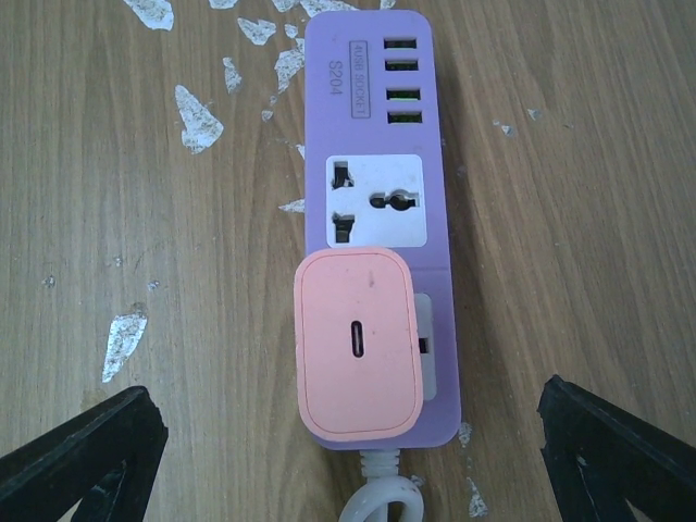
Suppose a cable pulls the purple power strip seen at (375, 120) and the pink plug seen at (359, 343) toward the lens at the same speed. Does the pink plug seen at (359, 343) arrive first?
Answer:
yes
In a nearest-first ordering of the purple power strip seen at (375, 120) and the pink plug seen at (359, 343) by distance from the camera, would placing the pink plug seen at (359, 343) first be correct or wrong?
Answer:
correct
